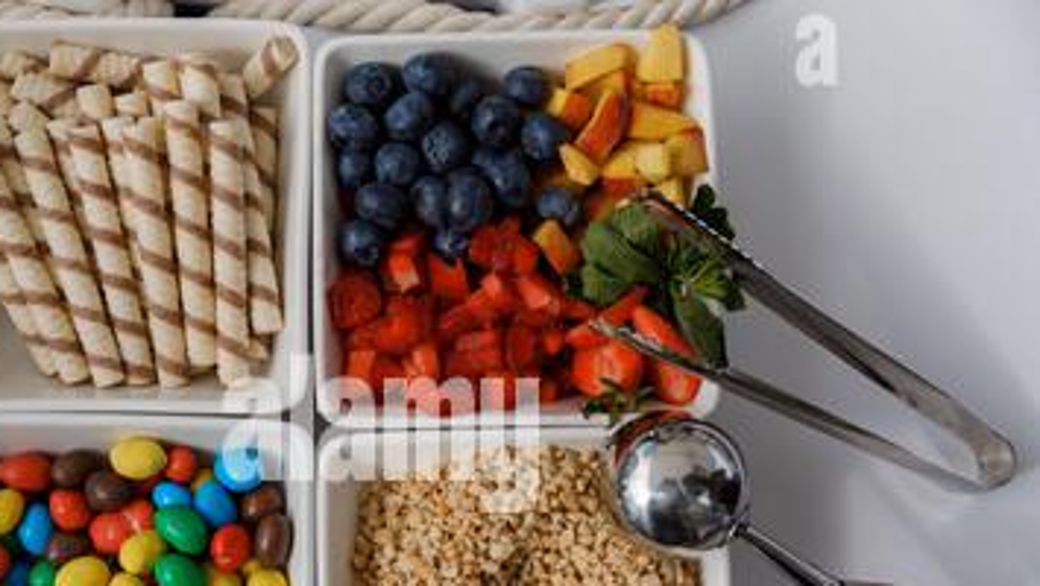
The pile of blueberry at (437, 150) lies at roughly 32.1 inches from the camera.
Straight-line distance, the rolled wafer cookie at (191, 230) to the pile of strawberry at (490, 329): 4.4 inches.
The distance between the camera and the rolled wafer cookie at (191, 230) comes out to 31.8 inches.
